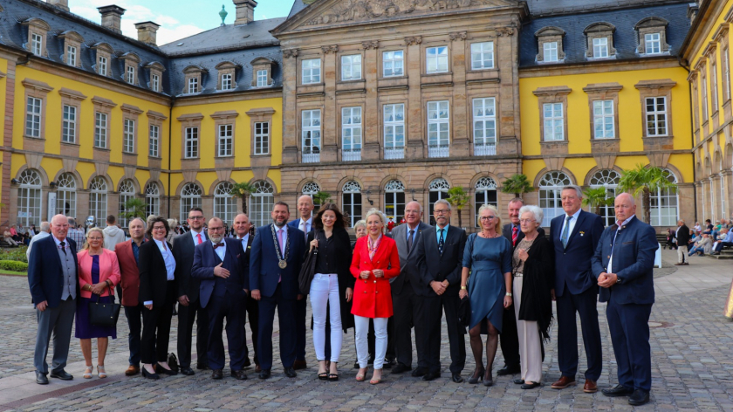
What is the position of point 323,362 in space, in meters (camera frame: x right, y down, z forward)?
(-0.47, 1.70, 6.84)

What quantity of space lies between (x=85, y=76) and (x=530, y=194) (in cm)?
2319

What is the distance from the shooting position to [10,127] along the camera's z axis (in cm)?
2808

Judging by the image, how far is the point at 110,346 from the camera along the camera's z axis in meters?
8.66

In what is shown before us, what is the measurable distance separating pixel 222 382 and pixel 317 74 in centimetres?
2947

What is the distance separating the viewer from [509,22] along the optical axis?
103 ft

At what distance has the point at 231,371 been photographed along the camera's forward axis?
6996mm

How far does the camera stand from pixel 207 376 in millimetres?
6992

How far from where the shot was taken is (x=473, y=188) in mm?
31797

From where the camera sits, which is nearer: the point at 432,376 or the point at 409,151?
the point at 432,376

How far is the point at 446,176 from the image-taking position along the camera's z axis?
32125 millimetres

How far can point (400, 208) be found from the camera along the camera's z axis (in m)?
32.9

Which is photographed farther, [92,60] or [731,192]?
[92,60]

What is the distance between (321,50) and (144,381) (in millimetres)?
29554

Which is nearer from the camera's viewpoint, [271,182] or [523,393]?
[523,393]

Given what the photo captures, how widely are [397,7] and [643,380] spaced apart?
30.0 meters

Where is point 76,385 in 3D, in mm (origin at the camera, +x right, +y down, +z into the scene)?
(-2973, 1837, 6461)

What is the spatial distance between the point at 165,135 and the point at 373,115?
13121 mm

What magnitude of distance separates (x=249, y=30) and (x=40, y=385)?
36992 mm

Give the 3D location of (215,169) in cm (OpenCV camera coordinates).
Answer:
(-888, -212, 3700)

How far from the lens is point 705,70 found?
1017 inches

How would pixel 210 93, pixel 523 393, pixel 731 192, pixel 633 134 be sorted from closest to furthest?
1. pixel 523 393
2. pixel 731 192
3. pixel 633 134
4. pixel 210 93

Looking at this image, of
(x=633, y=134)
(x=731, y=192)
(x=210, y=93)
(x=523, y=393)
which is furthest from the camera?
(x=210, y=93)
